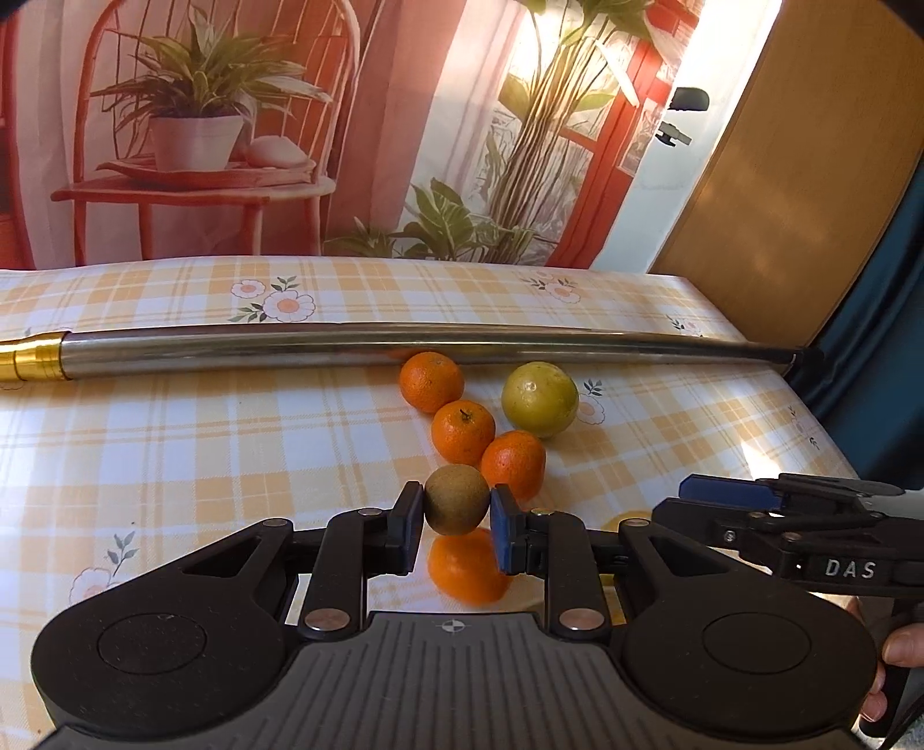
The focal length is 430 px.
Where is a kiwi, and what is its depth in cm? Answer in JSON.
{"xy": [457, 499], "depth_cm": 13.4}
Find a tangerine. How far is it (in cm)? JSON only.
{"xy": [469, 569], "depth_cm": 16.9}
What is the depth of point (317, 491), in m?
0.201
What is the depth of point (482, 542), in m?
0.177
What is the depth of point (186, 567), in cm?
6.9
